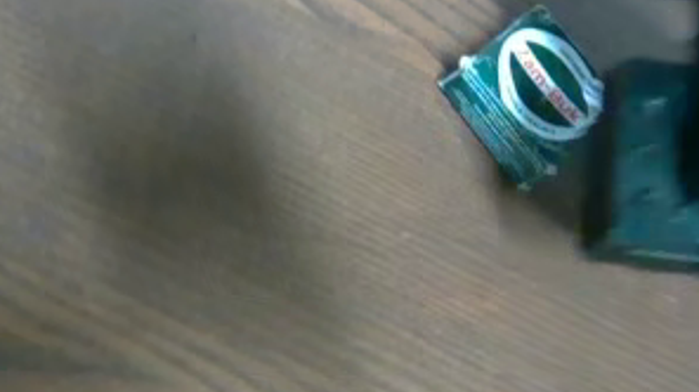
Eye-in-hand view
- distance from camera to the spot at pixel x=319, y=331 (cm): 30.9
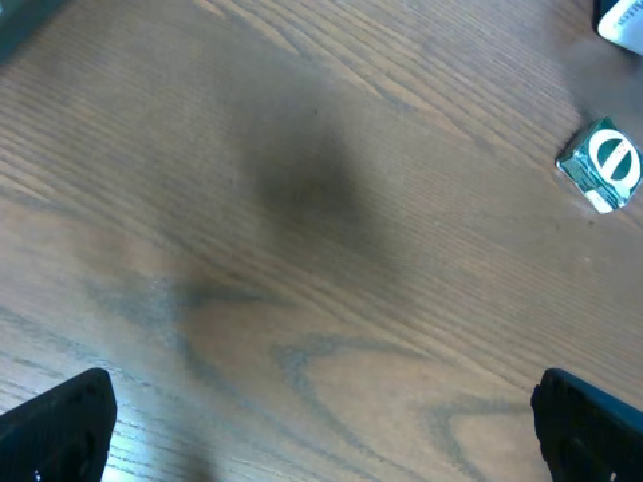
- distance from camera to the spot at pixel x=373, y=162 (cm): 32.8
